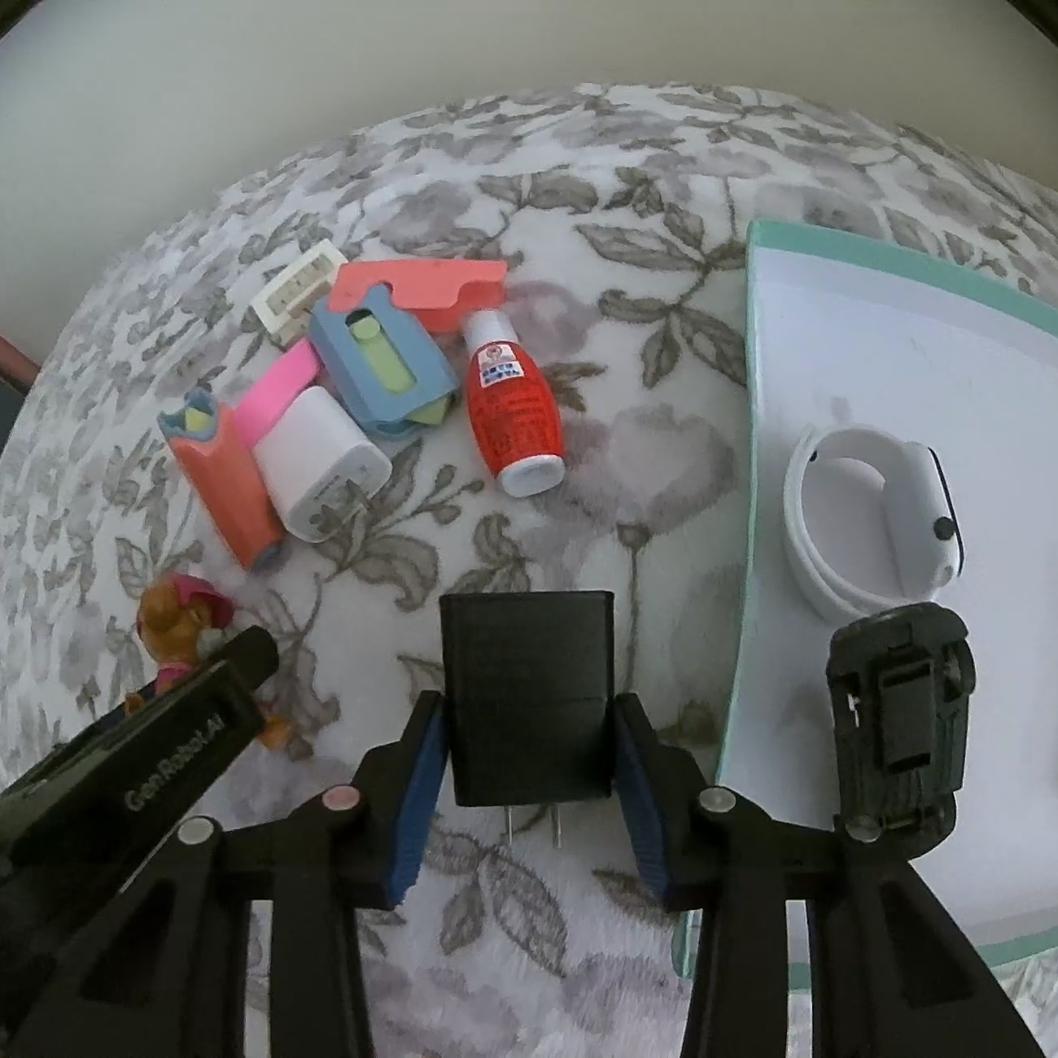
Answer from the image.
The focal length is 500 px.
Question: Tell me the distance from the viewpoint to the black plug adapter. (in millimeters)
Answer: 107 mm.

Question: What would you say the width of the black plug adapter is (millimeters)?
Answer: 37 mm.

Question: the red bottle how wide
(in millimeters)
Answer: 27 mm.

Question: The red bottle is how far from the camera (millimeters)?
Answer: 150 mm.

